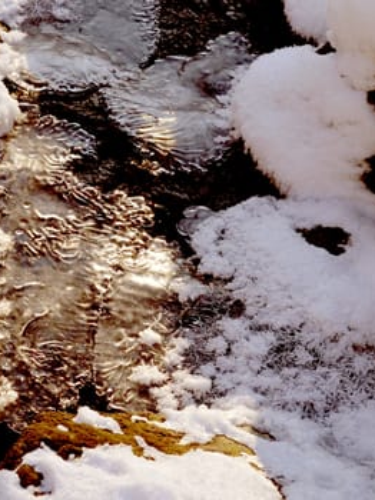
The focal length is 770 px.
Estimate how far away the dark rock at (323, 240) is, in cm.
379.5
